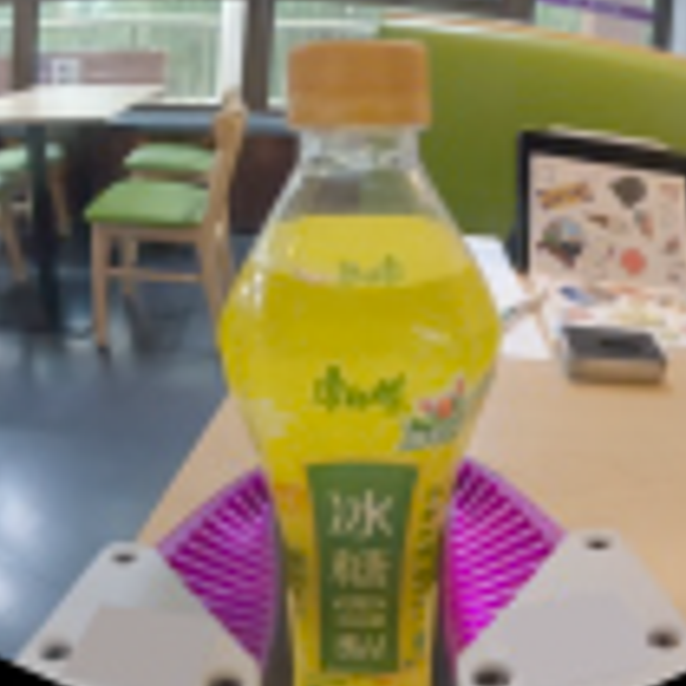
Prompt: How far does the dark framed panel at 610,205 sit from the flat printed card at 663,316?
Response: Just about 17 centimetres.

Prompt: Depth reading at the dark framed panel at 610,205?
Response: 62 centimetres or so.

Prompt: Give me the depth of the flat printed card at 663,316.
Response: 52 centimetres.

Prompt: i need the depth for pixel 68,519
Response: I'd say 126 centimetres.

